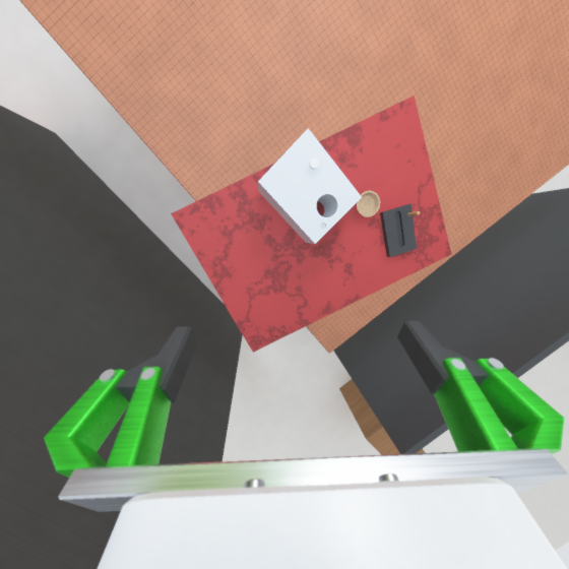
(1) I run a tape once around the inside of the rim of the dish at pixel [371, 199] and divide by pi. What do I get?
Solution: roughly 4.3 cm
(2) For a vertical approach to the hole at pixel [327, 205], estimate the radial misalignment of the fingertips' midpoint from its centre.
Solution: roughly 13.7 cm
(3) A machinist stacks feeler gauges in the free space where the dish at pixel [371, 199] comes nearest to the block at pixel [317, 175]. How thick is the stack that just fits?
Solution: roughly 2.0 cm
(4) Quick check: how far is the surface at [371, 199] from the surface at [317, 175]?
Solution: roughly 15.3 cm
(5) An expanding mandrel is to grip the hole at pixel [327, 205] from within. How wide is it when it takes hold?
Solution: roughly 3.7 cm
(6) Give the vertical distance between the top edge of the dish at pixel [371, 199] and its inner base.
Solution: roughly 0.9 cm
